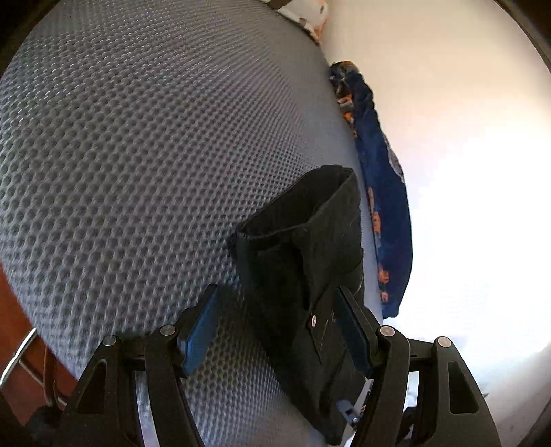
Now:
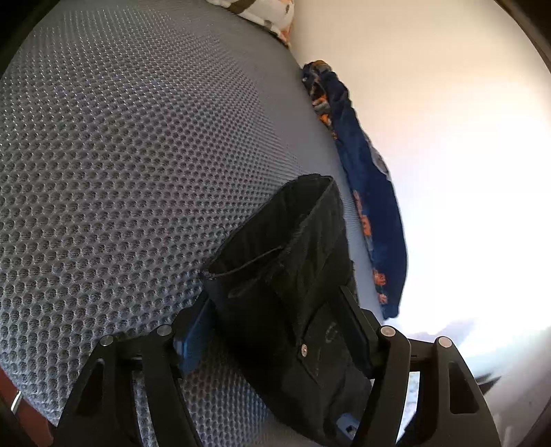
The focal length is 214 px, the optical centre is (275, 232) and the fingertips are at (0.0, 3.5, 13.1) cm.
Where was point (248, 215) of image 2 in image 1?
[274, 196]
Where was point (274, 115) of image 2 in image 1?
[303, 108]
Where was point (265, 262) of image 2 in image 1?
[289, 232]
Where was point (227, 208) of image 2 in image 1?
[256, 188]
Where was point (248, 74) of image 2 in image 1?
[282, 66]
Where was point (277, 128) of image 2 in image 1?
[304, 120]
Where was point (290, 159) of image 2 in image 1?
[314, 149]
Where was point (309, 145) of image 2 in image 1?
[332, 140]
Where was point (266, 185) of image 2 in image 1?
[290, 172]
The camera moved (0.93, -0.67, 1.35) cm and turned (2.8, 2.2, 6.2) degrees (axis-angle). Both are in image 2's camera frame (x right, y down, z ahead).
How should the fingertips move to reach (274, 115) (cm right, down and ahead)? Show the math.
Match in image 1: (303, 108)
Lens distortion: too large to triangulate
Depth ~ 23.0 cm
Right of the camera ~ -0.1 cm
Down from the camera ~ -14.1 cm
Offset = (right, down, depth) - fingertips = (-0.1, -14.1, 23.0) - (0.0, 3.5, 13.1) = (-0.1, -17.6, 9.9) cm
If I closed now, would that point be between the fingertips? no
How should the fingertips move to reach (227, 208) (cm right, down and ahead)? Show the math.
Match in image 1: (256, 188)
Lens distortion: small
With the camera's turn undone = (256, 188) rotated by (-2.8, -2.2, -6.2) degrees = (244, 201)
Parallax in x = 244 - 227 = 17 px
Pixels from centre = 244 - 275 = -31 px
Depth = (focal length * move right - pixels from centre * move ahead) / parallax = (214 * 0.93 - (-31) * 1.35) / 17 = (199.02 - (-41.85)) / 17 = 240.87 / 17 = 14.2 cm
Right of the camera = (x - centre x) * depth / focal length = (227 - 275) * 14.2 / 214 = -3.2 cm
Down from the camera = (y - centre y) * depth / focal length = (208 - 232) * 14.2 / 214 = -1.6 cm
Offset = (right, down, depth) - fingertips = (-3.2, -1.6, 14.2) - (0.0, 3.5, 13.1) = (-3.2, -5.1, 1.1) cm
If I closed now, would that point be between the fingertips? no
